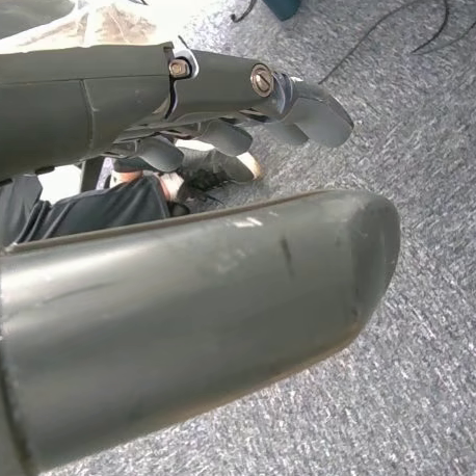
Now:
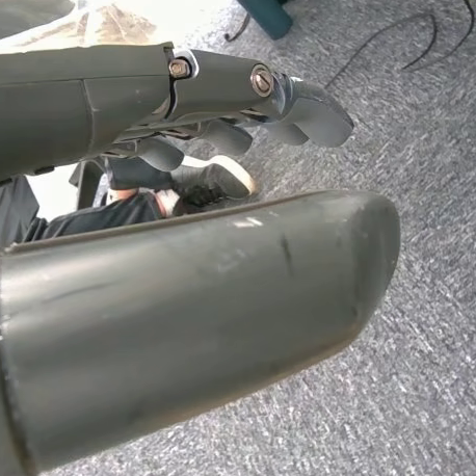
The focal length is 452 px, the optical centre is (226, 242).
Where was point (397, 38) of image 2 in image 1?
[407, 21]
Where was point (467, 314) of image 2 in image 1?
[471, 302]
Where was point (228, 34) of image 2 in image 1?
[234, 15]
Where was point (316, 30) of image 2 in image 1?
[324, 11]
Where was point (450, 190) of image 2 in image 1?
[457, 177]
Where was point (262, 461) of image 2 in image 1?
[263, 444]
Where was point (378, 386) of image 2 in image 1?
[380, 371]
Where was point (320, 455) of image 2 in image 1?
[321, 439]
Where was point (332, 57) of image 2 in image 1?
[340, 39]
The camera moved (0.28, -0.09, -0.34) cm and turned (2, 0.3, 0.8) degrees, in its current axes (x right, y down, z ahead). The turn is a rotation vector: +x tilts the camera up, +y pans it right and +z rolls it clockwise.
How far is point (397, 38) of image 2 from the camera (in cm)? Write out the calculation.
In image 1: (407, 21)
Lens distortion: small
Corrected for the turn = (407, 21) rotated by (-2, -0.3, -0.8) degrees = (398, 38)
Shift in x = 398 - 397 = 1 px, too small to triangulate
Depth ≈ 91.8 cm
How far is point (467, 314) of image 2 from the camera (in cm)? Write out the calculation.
In image 1: (471, 302)
Lens distortion: small
Corrected for the turn = (471, 302) rotated by (-2, -0.3, -0.8) degrees = (470, 315)
Shift in x = 470 - 467 = 3 px, too small to triangulate
Depth ≈ 61.8 cm
